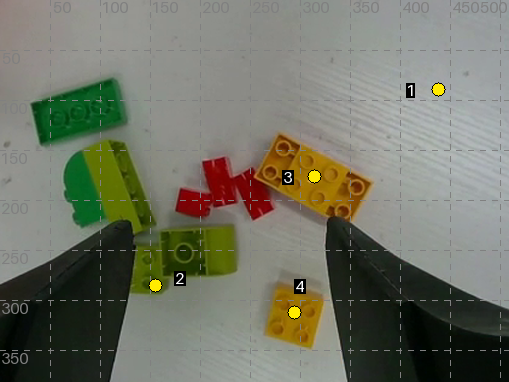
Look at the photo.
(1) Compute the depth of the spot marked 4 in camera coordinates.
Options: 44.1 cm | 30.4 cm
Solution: 30.4 cm
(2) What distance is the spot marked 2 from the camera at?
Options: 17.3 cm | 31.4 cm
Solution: 31.4 cm
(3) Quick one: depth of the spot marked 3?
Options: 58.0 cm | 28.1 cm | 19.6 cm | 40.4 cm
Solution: 28.1 cm
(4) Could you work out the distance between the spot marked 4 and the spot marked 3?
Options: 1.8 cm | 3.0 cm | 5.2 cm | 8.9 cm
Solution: 8.9 cm
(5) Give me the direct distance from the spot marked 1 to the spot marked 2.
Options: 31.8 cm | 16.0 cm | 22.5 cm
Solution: 22.5 cm
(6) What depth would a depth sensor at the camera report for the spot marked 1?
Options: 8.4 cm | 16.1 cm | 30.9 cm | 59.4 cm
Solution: 30.9 cm
